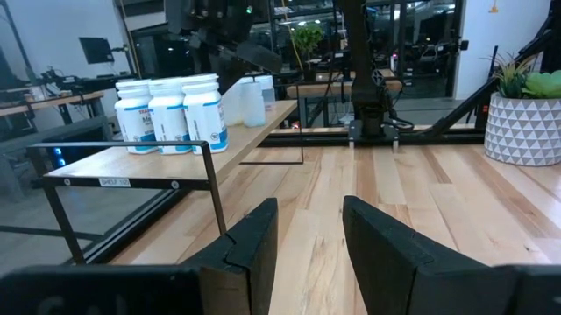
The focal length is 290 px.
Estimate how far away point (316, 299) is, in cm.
29.5
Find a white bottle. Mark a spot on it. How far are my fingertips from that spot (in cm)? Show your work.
Where the fingertips would meet: at (309, 210), depth ≈ 11.0 cm
White bottle: at (203, 99), depth ≈ 29.9 cm
Ahead = object depth − fingertip depth = 29.9 − 11.0 = 18.9 cm
Right of the fingertips ≈ -9.4 cm
Down from the fingertips ≈ -8.4 cm
Distance = √(ahead² + right² + down²) = √(18.9² + (-9.4)² + (-8.4)²) = 22.7 cm
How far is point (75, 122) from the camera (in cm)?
356.3
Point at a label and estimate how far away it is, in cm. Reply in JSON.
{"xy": [106, 182], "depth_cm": 26.9}
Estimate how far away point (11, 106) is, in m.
2.75
